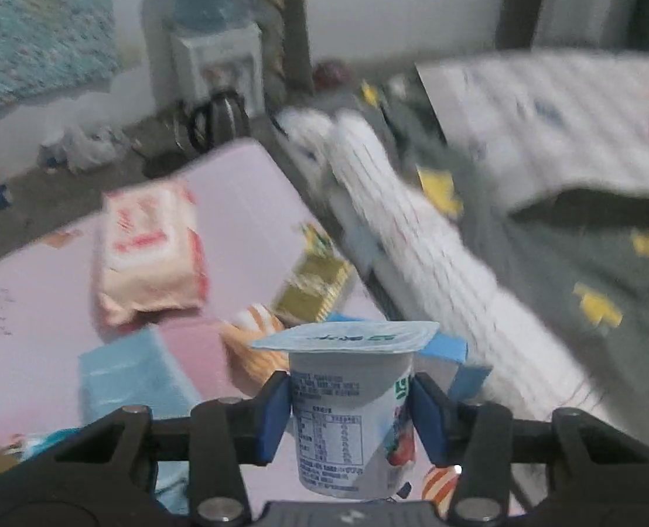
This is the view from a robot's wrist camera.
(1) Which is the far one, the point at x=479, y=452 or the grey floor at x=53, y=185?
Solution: grey floor at x=53, y=185
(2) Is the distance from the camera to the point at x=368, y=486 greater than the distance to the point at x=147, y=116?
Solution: Nope.
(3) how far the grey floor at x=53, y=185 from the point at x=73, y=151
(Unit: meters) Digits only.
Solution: 0.14
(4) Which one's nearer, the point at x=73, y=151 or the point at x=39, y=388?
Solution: point at x=39, y=388
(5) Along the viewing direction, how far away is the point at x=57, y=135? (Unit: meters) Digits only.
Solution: 1.40
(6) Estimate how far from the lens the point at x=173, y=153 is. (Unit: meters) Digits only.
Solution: 1.43
